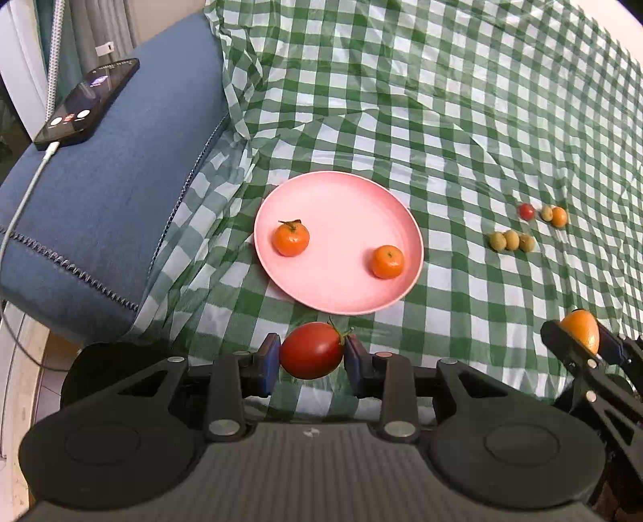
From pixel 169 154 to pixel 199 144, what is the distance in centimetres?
7.8

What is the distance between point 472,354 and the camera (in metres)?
0.301

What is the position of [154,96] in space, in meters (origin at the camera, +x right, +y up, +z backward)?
(-0.176, 0.189, -0.257)

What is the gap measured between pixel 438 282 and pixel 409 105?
35.9cm

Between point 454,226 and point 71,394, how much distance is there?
0.501m

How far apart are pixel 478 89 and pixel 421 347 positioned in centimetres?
55.0

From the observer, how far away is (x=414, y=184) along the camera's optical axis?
1.405ft

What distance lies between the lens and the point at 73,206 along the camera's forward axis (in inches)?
7.06

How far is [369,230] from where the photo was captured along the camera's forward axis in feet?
1.197

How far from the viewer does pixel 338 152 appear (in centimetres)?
43.5

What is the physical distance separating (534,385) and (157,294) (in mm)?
449

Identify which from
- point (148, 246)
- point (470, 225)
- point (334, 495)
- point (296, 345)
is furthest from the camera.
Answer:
point (470, 225)

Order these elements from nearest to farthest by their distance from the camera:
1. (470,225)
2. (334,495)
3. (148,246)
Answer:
(334,495), (148,246), (470,225)

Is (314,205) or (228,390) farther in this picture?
(314,205)

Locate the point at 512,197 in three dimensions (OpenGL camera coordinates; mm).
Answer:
(364, 127, -443)

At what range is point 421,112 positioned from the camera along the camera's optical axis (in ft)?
1.602

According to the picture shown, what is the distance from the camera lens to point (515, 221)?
418 millimetres

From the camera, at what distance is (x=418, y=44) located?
45.1 cm

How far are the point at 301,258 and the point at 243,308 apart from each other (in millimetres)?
87

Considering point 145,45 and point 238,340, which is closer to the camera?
point 238,340

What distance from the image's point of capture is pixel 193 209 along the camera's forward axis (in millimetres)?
316

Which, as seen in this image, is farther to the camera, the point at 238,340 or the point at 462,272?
the point at 462,272

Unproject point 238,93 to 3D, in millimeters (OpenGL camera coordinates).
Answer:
(-119, 279, -412)
